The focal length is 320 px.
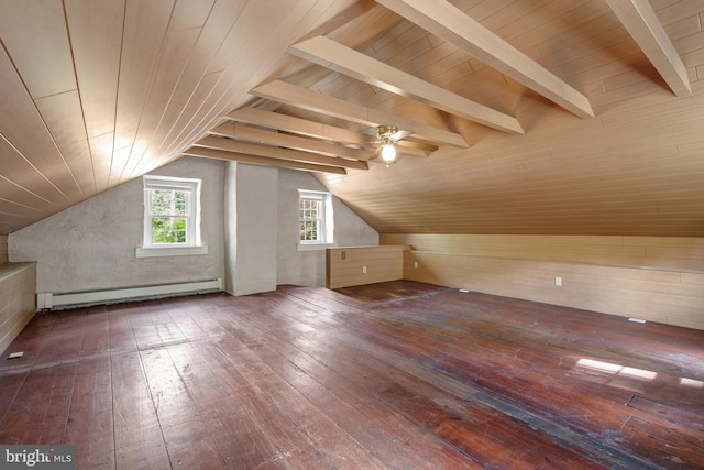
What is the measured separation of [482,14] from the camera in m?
2.23

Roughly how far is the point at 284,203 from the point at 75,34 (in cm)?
535

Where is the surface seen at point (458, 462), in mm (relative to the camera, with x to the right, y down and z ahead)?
(497, 1067, 1497)

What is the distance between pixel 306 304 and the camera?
175 inches

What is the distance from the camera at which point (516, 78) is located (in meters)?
2.11

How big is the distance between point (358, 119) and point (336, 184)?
130 inches

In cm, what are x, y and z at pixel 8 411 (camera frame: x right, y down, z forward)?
(-202, 103, 188)

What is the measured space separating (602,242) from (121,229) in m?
6.64

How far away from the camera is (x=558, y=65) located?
2.45m

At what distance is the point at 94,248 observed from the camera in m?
4.22

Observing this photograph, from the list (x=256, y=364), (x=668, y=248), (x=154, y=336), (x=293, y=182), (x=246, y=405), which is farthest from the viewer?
(x=293, y=182)

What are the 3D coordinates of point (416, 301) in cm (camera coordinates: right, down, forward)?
(97, 99, 481)

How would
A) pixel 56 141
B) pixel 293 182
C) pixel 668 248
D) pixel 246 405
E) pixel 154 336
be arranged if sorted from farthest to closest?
1. pixel 293 182
2. pixel 668 248
3. pixel 154 336
4. pixel 246 405
5. pixel 56 141

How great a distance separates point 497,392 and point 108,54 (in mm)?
2558

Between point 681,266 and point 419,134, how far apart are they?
11.8 feet

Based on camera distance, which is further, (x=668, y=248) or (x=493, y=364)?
(x=668, y=248)

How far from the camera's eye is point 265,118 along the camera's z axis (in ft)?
9.81

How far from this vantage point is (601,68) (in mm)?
2393

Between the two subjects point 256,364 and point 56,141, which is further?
point 256,364

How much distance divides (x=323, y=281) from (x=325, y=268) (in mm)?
291

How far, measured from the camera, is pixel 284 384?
2219mm

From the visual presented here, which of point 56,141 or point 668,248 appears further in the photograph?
point 668,248

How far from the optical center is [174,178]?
4789 mm
